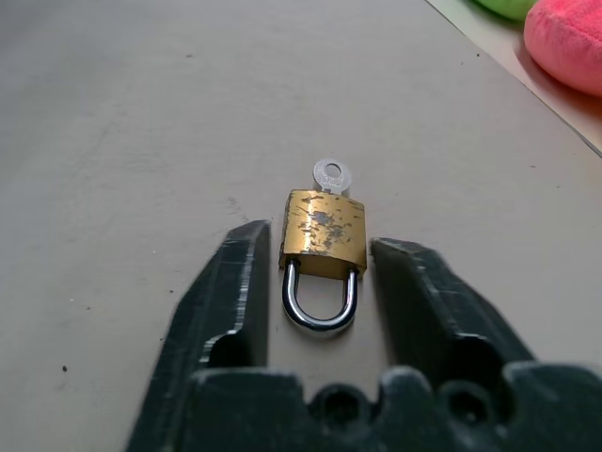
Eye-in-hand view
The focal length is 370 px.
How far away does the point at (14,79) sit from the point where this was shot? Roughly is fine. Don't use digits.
five inches
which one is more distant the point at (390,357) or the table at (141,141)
the table at (141,141)
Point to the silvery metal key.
(332,176)
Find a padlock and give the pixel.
(322,233)
